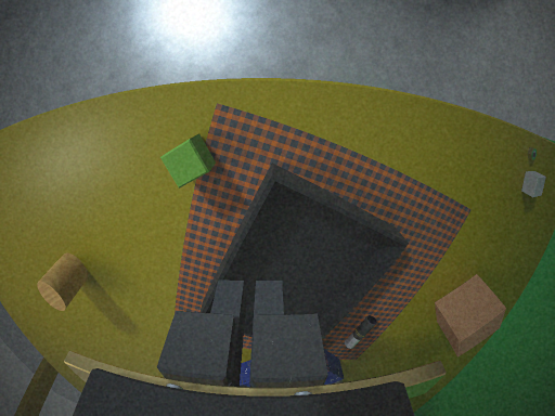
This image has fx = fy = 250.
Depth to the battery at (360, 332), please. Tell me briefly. The battery at (360, 332) is at a depth of 246 millimetres.
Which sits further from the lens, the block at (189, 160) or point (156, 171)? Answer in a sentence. Comparing the block at (189, 160) and point (156, 171), the more distant object is point (156, 171).
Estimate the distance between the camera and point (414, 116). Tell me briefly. The range from the camera to point (414, 116) is 159 millimetres.
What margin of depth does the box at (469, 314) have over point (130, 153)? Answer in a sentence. The box at (469, 314) is more remote from the camera than point (130, 153) by 44 millimetres.
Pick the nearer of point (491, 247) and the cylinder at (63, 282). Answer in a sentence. When point (491, 247) and the cylinder at (63, 282) are compared by distance to the camera, the closer is the cylinder at (63, 282).
